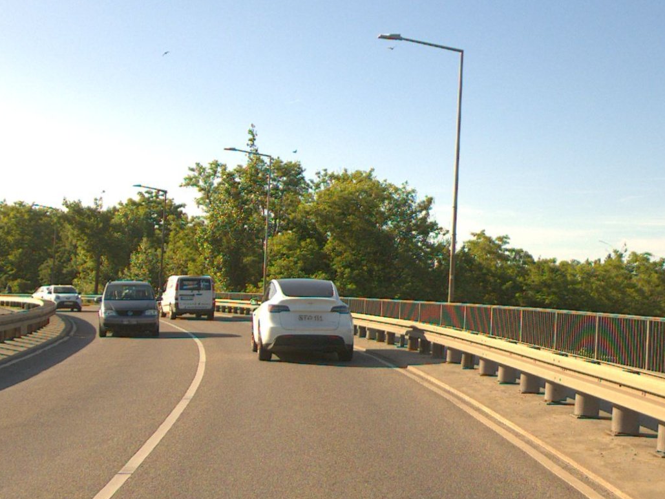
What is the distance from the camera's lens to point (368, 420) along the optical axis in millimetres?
11861

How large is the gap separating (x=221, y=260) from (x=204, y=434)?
55.8 metres

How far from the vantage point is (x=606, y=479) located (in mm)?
8058

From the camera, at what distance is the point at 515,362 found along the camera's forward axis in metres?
13.9

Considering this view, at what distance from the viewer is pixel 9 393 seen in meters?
15.1

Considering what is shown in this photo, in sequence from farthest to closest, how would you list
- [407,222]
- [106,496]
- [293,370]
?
[407,222]
[293,370]
[106,496]

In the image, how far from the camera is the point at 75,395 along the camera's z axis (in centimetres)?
1449

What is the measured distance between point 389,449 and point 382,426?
152cm

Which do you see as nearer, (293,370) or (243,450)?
(243,450)

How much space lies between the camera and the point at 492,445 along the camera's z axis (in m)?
9.93

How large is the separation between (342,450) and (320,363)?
10557mm

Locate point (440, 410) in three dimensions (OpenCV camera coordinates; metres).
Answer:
(1.34, 1.89, 12.83)

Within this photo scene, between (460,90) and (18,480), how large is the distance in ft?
83.4

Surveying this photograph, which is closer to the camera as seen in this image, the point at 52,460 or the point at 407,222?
the point at 52,460

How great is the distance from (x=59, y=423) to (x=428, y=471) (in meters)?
4.99

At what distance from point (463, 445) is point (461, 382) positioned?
18.6 ft

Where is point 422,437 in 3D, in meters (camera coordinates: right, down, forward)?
(0.91, 1.82, 10.52)

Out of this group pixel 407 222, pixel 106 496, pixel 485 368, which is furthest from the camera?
pixel 407 222

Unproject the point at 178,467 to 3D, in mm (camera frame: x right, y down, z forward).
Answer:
(-1286, 1738, 8791)

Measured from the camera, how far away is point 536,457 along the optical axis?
911 centimetres

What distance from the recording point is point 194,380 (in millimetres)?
16724

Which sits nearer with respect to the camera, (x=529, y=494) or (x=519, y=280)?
(x=529, y=494)

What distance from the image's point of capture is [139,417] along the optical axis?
12.2 meters
